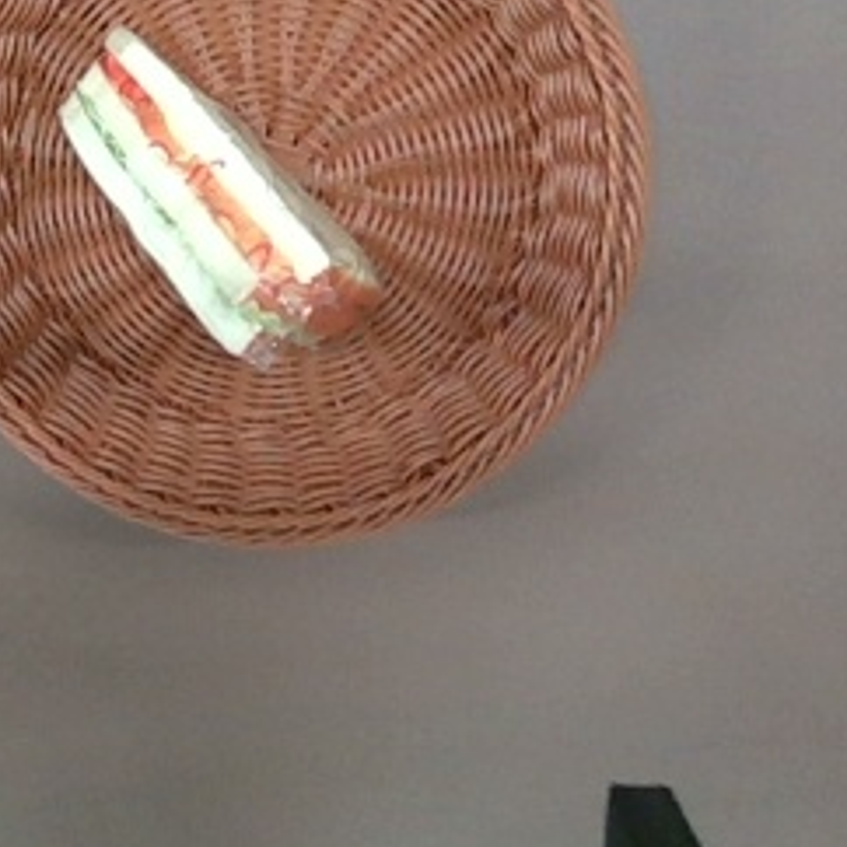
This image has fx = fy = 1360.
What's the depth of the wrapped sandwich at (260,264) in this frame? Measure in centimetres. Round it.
47

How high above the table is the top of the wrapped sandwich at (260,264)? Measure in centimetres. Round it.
13

